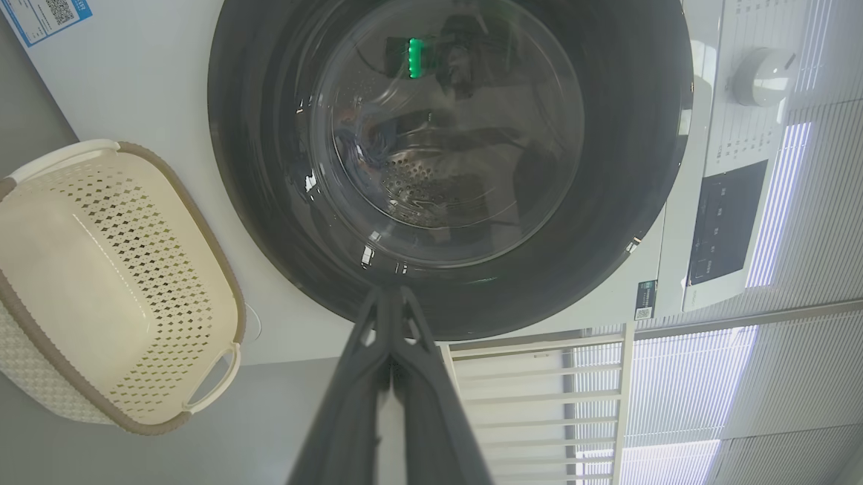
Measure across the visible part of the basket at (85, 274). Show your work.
Physical size: about 28.3 cm
Endpoints: (10, 176), (192, 413)
Apparent size = sqrt((192 - 10)^2 + (413 - 176)^2) = 299 px
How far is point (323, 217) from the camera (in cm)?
42.3
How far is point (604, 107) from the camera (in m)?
0.334
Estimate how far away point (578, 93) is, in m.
0.353
